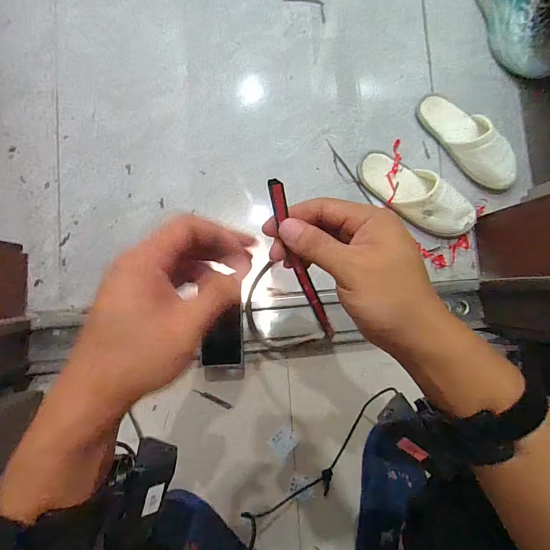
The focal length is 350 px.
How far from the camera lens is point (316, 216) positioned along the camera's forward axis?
0.260 metres

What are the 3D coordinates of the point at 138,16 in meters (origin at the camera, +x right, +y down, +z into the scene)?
(-0.294, -0.563, 0.750)

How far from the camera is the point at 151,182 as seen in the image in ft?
2.421

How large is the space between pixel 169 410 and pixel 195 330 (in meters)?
0.572

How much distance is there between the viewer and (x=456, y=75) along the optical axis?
2.628ft

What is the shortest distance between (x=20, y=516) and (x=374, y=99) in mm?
837

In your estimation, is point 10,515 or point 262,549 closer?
point 10,515

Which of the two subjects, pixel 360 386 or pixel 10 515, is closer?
pixel 10 515

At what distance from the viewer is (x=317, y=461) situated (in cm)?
78.3

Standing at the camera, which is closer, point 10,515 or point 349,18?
point 10,515

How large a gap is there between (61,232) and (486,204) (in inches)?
35.85

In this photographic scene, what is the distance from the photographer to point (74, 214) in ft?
2.398

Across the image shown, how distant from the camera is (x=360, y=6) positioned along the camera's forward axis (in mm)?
748

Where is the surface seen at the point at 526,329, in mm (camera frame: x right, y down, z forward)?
(557, 120, 735)

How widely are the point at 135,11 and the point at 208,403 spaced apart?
856mm

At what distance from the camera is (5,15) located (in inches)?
29.12

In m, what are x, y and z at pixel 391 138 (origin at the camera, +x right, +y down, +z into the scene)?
(0.263, -0.306, 0.747)

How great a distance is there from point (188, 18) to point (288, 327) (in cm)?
69.9

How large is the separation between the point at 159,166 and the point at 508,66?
817mm

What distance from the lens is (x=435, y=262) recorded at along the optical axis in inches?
29.61

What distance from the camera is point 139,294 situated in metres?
0.224
